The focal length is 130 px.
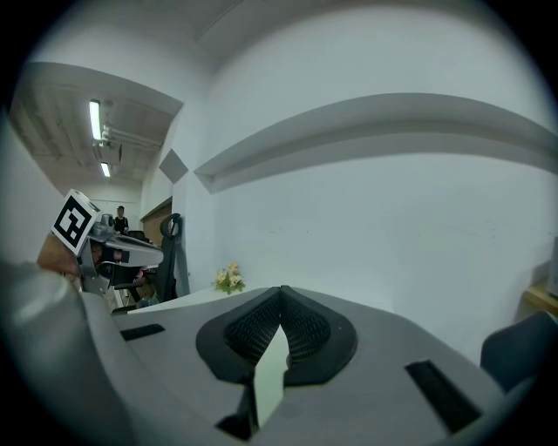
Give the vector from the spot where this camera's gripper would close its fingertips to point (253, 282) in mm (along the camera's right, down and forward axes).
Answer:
(-146, 281, 590)

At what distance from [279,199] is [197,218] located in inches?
24.61

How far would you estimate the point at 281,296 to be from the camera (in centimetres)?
9.9

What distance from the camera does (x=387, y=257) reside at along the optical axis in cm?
38.9

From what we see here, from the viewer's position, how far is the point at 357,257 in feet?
1.457

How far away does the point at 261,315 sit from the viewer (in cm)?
8.1

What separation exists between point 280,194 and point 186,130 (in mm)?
895

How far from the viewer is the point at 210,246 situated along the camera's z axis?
91.3cm

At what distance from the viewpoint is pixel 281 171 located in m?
0.619

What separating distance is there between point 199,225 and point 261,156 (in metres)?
0.629

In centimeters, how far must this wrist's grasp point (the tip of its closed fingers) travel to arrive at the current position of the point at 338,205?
46.1

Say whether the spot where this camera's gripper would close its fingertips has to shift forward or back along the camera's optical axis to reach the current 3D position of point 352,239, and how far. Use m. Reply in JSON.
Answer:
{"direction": "forward", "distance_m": 0.350}

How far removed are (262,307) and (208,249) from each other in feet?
3.214

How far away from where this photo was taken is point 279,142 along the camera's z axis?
0.581 m

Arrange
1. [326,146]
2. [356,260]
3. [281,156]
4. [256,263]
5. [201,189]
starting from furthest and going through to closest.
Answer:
[201,189] > [256,263] > [281,156] > [326,146] > [356,260]

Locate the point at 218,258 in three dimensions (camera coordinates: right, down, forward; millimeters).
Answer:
(-442, 250, 872)

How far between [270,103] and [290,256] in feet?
2.286

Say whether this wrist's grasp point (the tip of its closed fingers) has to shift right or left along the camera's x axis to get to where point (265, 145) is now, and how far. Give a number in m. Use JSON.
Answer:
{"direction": "left", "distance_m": 0.069}

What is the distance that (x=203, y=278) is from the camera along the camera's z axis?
845 mm

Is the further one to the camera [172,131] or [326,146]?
[172,131]

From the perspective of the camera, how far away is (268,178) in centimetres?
65.6

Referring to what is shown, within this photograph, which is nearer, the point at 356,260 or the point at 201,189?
the point at 356,260

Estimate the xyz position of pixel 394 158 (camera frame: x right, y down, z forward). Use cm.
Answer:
(42.3, -23.9, 37.2)

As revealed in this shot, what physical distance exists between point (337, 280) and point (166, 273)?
85.8 centimetres

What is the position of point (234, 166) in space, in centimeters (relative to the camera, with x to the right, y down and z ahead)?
(-30.5, -37.1, 80.2)

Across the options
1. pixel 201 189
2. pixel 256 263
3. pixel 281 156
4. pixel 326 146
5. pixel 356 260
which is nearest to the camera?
pixel 356 260

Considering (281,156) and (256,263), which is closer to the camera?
(281,156)
